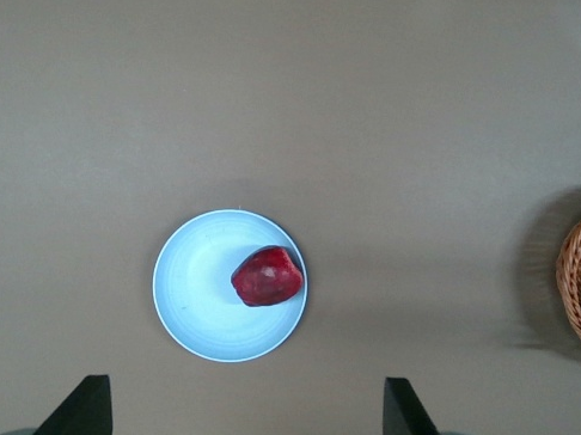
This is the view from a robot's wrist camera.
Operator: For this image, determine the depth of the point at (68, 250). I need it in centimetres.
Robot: 60.3
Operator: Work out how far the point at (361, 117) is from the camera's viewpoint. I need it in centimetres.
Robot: 62.7
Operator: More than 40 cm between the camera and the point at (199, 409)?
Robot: Yes
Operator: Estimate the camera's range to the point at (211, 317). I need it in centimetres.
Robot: 60.9
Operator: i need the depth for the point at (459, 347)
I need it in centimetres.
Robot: 64.1
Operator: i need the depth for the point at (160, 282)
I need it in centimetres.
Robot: 58.9
